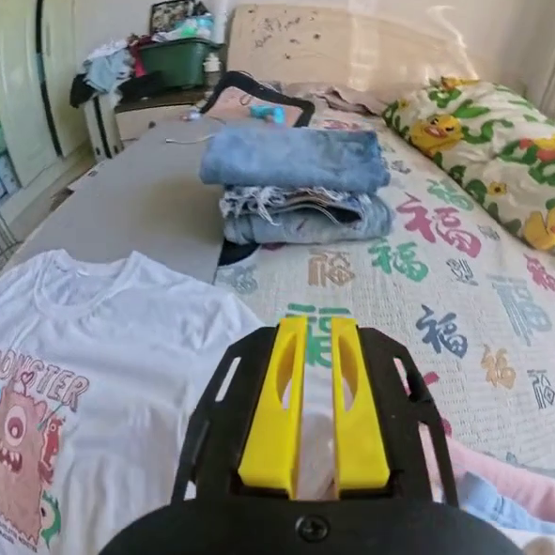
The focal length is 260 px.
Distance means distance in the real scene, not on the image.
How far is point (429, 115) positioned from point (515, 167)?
0.499 meters

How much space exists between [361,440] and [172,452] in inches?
11.86

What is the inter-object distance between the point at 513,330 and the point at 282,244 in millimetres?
513

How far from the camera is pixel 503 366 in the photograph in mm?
338

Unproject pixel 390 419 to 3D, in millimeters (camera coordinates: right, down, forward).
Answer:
(32, 40, 63)

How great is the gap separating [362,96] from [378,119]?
260 millimetres

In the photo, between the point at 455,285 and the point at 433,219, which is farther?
the point at 433,219

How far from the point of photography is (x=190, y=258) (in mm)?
493

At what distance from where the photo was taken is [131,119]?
1.589 meters

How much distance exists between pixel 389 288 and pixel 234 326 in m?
0.278

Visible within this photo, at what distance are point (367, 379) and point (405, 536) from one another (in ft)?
0.166

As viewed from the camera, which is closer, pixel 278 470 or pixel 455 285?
pixel 278 470

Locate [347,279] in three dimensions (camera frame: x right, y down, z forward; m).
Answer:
(0.126, 0.001, 0.468)

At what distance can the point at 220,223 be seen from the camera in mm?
571

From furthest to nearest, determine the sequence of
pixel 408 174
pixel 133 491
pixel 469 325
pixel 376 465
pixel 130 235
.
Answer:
pixel 408 174 > pixel 130 235 > pixel 469 325 > pixel 133 491 > pixel 376 465

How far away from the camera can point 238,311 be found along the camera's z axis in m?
0.418

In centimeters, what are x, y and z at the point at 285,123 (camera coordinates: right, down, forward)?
(1.8, -72.3, 115.6)

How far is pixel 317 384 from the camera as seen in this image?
33.0 cm

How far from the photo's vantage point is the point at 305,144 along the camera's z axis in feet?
1.790

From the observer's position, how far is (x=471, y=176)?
2.643ft

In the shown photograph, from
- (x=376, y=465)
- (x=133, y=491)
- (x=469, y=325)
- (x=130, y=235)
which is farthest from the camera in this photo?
(x=130, y=235)

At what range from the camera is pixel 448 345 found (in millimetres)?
369

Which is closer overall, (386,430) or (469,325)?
(386,430)
